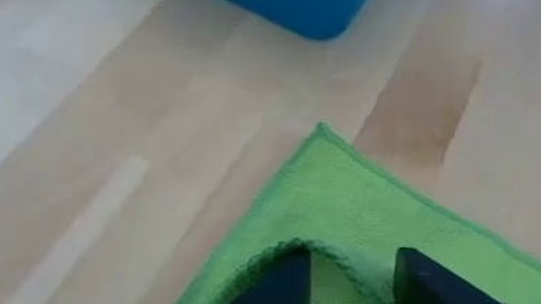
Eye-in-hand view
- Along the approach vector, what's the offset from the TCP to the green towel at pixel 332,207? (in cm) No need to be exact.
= 11
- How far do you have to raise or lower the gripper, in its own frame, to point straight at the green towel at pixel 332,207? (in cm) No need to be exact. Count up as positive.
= -3
